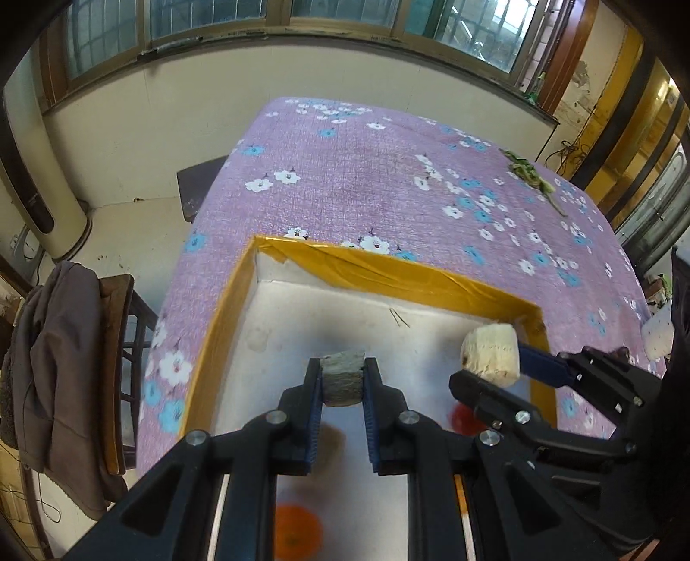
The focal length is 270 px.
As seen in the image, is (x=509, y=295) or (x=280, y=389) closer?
(x=280, y=389)

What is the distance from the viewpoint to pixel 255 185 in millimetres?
239

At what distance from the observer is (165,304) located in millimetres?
168

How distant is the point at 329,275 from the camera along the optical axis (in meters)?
0.176

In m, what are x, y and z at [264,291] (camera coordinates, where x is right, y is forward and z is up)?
(-0.053, 0.179, 0.004)

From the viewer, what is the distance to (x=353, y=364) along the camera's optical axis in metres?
0.112

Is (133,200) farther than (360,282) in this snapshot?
Yes

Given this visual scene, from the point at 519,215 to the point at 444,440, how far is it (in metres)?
0.373

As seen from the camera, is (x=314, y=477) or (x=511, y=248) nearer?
(x=314, y=477)

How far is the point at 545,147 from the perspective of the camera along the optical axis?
37.00 inches

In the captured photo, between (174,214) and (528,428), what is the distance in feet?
5.050

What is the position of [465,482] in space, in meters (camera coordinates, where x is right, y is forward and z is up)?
(0.039, 0.061, -0.057)

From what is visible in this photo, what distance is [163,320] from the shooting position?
0.162m

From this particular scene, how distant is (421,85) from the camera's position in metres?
0.783

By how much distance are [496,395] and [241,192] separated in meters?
0.260

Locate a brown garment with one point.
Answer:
(51, 367)

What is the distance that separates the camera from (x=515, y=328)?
0.197 m

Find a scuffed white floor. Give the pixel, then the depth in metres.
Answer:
(295, 323), 0.173 metres

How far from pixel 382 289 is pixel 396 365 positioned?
5.3 centimetres
